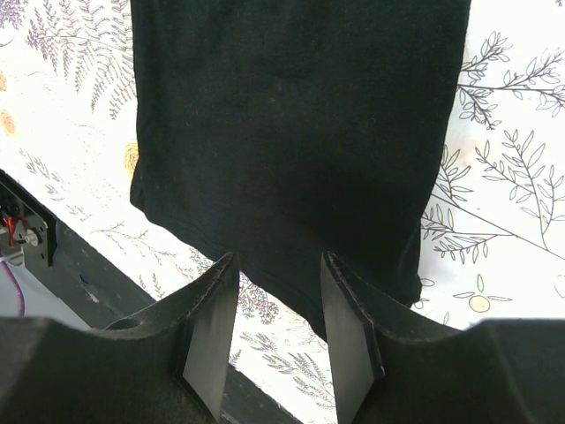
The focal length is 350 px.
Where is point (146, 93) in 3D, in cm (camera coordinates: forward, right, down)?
(20.8, -8.2, -7.4)

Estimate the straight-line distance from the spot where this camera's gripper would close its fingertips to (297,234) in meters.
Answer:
0.044

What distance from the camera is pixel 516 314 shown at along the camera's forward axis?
0.159 m

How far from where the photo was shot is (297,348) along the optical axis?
0.777 feet

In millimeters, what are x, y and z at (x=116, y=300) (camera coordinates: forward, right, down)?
(338, -164, 83)

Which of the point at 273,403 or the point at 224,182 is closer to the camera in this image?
the point at 224,182

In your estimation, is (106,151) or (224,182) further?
(106,151)

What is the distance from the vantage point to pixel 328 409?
0.243 metres

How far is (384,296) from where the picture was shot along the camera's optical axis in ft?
0.316

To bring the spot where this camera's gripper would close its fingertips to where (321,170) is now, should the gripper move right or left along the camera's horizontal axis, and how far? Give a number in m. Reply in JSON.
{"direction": "right", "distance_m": 0.020}

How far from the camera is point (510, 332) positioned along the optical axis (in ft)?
0.111

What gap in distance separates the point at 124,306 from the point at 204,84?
24.2 centimetres

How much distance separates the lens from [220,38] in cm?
17.3

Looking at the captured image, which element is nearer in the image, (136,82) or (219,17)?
(219,17)

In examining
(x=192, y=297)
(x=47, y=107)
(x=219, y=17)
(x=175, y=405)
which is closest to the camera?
(x=175, y=405)

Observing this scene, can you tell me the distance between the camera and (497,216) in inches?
5.85

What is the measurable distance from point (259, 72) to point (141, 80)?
3.24 inches

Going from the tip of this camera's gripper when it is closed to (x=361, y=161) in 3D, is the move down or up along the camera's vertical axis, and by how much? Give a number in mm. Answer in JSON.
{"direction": "up", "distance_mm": 44}

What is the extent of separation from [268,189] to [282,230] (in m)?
0.024

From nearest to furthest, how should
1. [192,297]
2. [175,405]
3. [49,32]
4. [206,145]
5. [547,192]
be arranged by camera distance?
[175,405], [192,297], [547,192], [206,145], [49,32]

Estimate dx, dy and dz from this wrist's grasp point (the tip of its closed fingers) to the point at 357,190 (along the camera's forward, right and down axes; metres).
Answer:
(0.015, 0.037, -0.031)

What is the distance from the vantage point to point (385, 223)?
0.538 ft

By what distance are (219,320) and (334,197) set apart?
9.1cm

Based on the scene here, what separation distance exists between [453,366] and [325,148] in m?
0.133

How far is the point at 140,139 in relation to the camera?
0.223 metres

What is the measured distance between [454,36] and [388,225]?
81mm

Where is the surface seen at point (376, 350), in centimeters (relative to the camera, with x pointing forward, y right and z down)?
(6.2, 1.7, 2.4)
